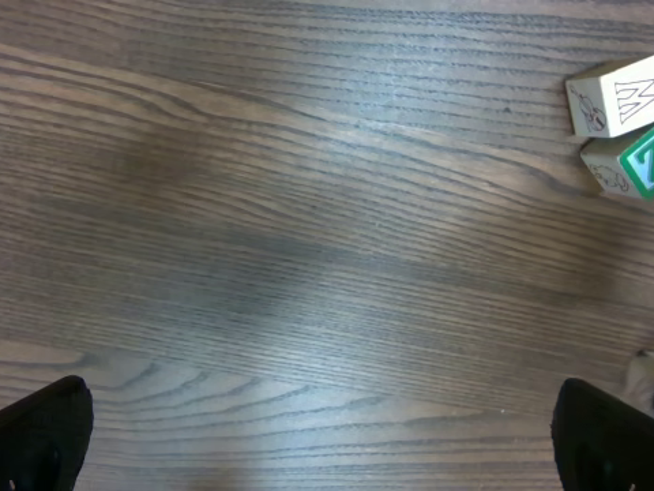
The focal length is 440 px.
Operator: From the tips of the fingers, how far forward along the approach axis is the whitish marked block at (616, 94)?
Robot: ~14.6 centimeters.
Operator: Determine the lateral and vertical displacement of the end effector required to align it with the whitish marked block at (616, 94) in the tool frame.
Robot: 14.2 centimeters to the right, 4.5 centimeters up.
